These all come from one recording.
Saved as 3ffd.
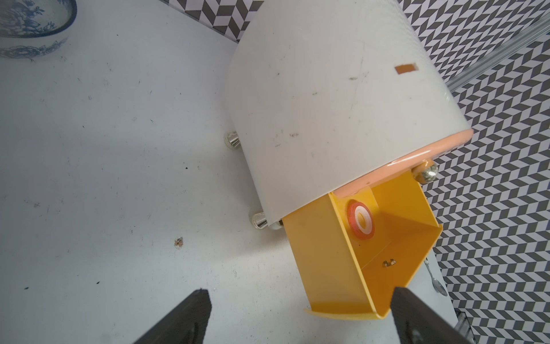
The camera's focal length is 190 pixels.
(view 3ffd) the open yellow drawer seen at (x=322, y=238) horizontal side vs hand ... Right
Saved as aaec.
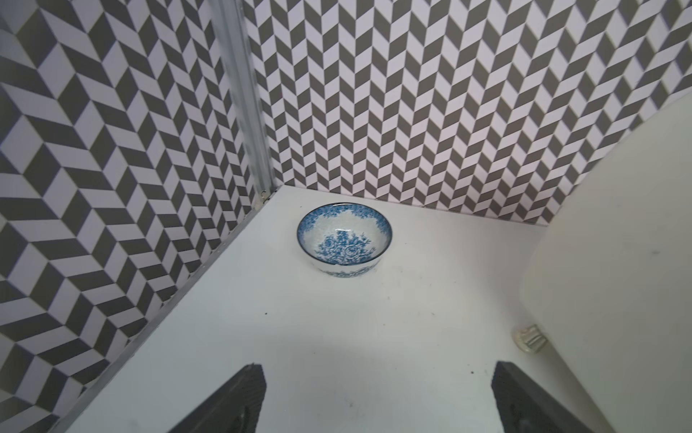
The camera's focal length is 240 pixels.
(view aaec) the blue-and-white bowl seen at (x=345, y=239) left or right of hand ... Left
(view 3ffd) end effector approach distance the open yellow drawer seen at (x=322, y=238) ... 64 mm
